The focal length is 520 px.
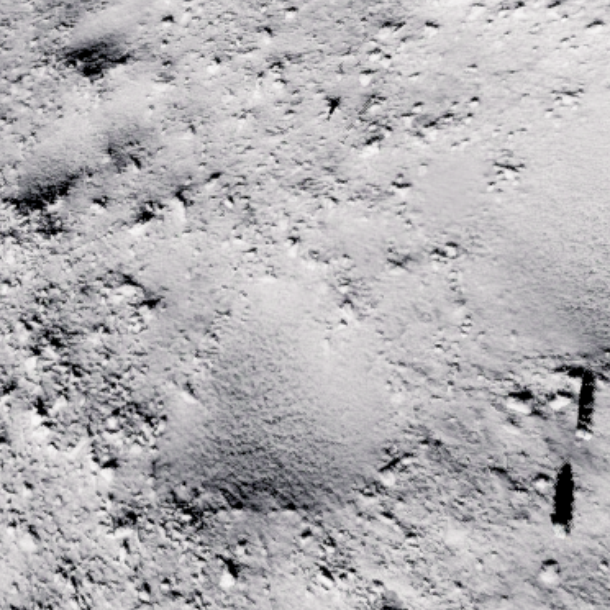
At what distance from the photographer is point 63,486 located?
2560 mm

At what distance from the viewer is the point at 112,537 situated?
7.84ft

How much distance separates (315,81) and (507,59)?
38.0 inches

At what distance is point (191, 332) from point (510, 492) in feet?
4.84

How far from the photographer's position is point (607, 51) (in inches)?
77.5

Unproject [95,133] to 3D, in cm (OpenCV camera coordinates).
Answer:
(-132, -109, 320)

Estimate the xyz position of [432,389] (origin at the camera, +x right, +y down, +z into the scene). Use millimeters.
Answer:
(475, 298, 2019)

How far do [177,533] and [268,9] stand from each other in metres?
2.76

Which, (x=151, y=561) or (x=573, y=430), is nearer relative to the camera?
(x=573, y=430)

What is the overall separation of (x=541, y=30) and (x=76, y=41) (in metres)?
3.16

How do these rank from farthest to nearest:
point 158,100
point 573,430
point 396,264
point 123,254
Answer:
point 158,100 > point 123,254 > point 396,264 > point 573,430

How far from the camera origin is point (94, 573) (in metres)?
2.38

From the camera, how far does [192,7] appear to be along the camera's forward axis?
3.20 metres

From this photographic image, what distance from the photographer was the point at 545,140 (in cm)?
203

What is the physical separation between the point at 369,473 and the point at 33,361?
188 centimetres

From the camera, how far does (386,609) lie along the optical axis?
1.91 metres

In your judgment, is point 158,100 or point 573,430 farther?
point 158,100

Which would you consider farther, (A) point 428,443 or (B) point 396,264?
(B) point 396,264

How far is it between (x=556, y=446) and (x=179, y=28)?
3.11 metres

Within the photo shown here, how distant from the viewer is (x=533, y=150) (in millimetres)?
2048

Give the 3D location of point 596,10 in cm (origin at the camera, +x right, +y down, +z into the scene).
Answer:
(122, -124, 202)

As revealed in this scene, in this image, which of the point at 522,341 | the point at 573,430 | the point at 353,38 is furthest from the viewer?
the point at 353,38

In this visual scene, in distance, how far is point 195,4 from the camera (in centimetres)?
319
